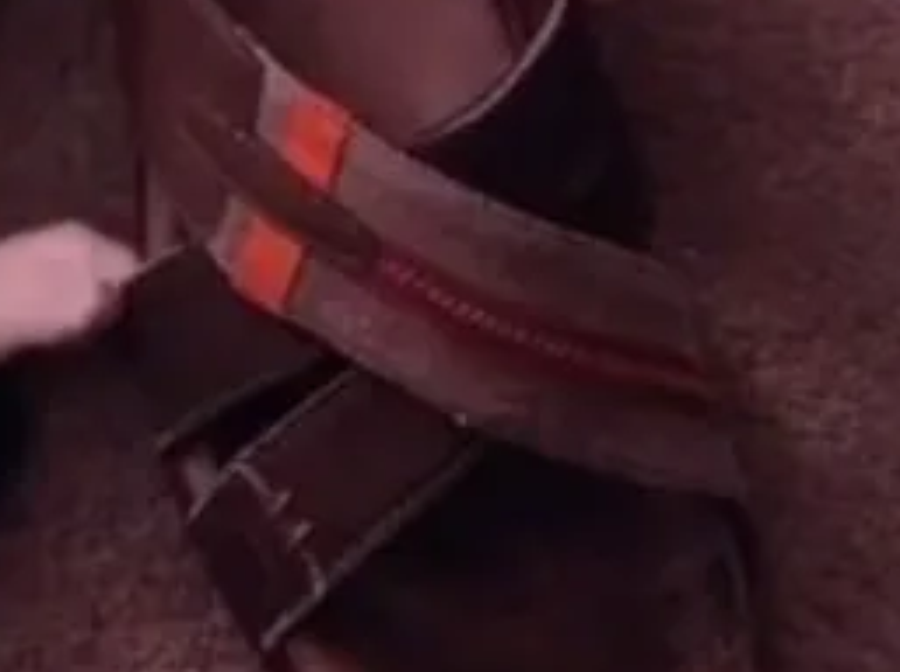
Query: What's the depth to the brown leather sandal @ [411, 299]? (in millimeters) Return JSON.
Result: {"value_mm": 1120}
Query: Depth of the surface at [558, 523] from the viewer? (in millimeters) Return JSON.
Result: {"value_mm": 1143}
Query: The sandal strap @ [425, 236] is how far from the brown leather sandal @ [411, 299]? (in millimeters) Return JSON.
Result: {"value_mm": 14}
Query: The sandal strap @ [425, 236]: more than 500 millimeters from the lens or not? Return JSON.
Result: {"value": true}
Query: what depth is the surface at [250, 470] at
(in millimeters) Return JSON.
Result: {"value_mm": 1134}
